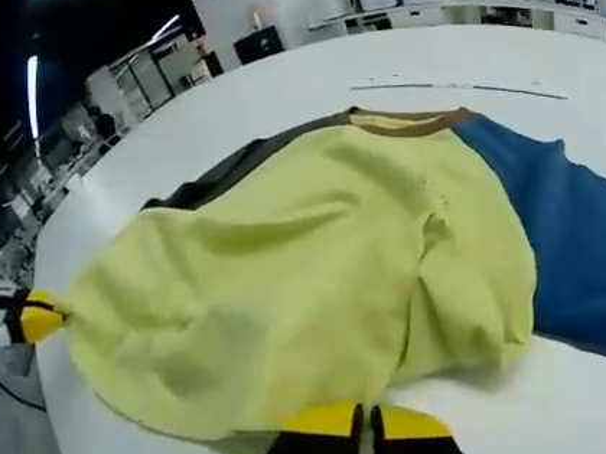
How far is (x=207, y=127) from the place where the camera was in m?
0.576

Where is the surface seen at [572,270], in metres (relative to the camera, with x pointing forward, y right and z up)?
(0.106, 0.132, -0.018)

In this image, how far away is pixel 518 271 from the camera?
11.8cm

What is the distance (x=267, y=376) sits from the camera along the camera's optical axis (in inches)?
4.60

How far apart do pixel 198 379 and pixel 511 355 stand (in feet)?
0.513

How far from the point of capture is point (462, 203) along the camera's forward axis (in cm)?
16.6

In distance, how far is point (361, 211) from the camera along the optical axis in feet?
0.635

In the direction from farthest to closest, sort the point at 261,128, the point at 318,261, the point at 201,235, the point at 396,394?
1. the point at 261,128
2. the point at 201,235
3. the point at 318,261
4. the point at 396,394

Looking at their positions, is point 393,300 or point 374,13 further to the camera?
point 374,13

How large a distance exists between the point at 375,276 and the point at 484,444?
9.4cm

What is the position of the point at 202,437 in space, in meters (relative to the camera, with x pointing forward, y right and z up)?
(0.127, -0.059, -0.107)

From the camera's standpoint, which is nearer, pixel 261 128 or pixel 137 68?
pixel 261 128

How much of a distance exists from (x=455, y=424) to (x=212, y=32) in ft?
10.816

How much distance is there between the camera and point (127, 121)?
5.070m

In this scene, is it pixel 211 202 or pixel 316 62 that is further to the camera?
pixel 316 62

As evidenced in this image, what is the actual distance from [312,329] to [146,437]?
138 mm

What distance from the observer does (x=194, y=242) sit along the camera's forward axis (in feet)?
0.735

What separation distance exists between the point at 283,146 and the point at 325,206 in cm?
14.7

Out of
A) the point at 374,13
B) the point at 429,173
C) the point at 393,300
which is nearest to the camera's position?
the point at 393,300

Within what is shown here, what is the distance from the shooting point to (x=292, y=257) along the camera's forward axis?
0.185 meters

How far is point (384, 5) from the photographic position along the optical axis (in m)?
1.756

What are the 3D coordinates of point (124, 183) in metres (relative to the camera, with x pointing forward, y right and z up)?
(0.581, -0.393, 0.103)

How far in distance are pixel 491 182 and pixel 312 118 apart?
256 millimetres
